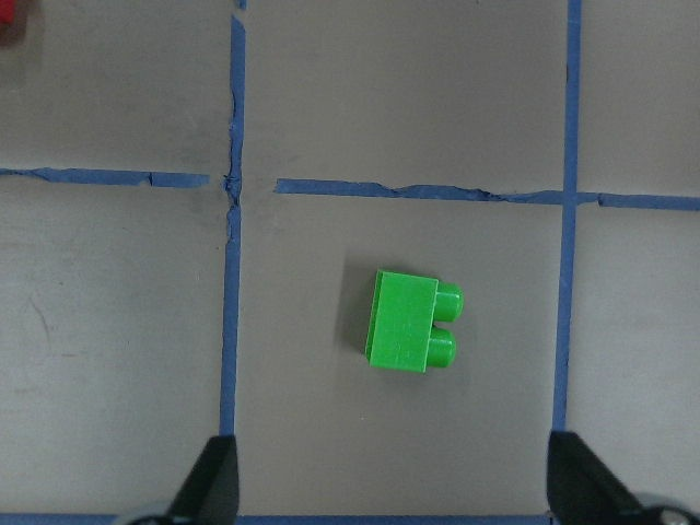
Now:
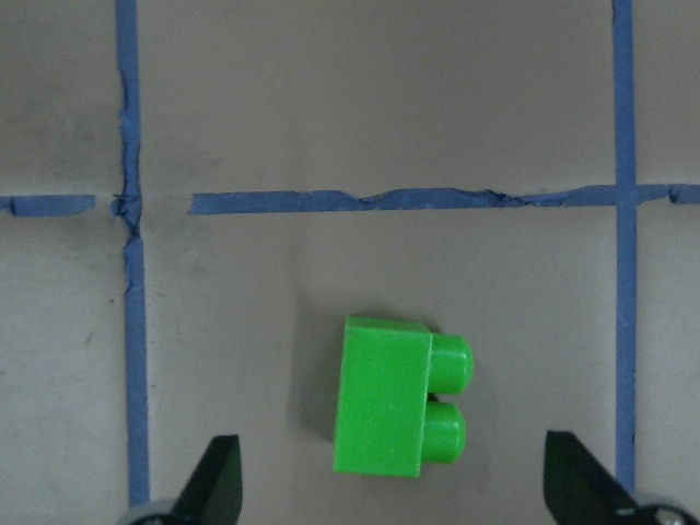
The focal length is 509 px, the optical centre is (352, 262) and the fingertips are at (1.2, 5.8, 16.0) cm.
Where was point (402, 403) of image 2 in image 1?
[416, 323]
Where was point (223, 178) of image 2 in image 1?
[299, 169]
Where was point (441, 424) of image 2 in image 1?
[440, 341]
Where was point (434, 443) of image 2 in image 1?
[435, 353]
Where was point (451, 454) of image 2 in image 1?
[445, 361]
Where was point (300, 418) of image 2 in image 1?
[342, 335]
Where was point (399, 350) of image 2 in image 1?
[415, 289]
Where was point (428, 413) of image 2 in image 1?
[432, 332]
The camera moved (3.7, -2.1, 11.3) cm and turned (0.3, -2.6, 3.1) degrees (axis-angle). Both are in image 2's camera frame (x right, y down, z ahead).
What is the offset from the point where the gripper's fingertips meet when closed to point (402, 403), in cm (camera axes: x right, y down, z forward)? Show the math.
In image 1: (416, 323)
Lens distortion: small
Corrected for the turn = (416, 323) rotated by (-0.3, 2.6, -3.1) degrees = (443, 322)
Disparity in y = 322 - 403 = -81 px
Pixels from centre = 322 - 262 = 60 px
Depth = (focal length * move down - pixels from centre * move ahead) / disparity = (509 * (-2.1) - 60 * 11.3) / (-81) = (-1068.9 - 678) / (-81) = -1746.9 / (-81) = 21.6 cm
Right of the camera = (x - centre x) * depth / focal length = (402 - 352) * 21.6 / 509 = 2.1 cm
Down from the camera = (y - centre y) * depth / focal length = (403 - 262) * 21.6 / 509 = 6.0 cm
Offset = (right, down, depth) - fingertips = (2.1, 6.0, 21.6) - (1.2, 5.8, 16.0) = (0.9, 0.2, 5.6) cm
Between the fingers? no
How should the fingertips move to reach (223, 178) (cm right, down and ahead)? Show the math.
In image 1: (299, 169)
Lens distortion: small
Corrected for the turn = (299, 169) rotated by (-0.3, 2.6, -3.1) degrees = (317, 174)
Disparity in x = 317 - 223 = 94 px
Pixels from centre = 317 - 352 = -35 px
Depth = (focal length * move right - pixels from centre * move ahead) / disparity = (509 * 3.7 - (-35) * 11.3) / 94 = (1883.3 - (-395.5)) / 94 = 2278.8 / 94 = 24.2 cm
Right of the camera = (x - centre x) * depth / focal length = (223 - 352) * 24.2 / 509 = -6.1 cm
Down from the camera = (y - centre y) * depth / focal length = (178 - 262) * 24.2 / 509 = -4.0 cm
Offset = (right, down, depth) - fingertips = (-6.1, -4.0, 24.2) - (1.2, 5.8, 16.0) = (-7.3, -9.8, 8.2) cm
Between the fingers? no
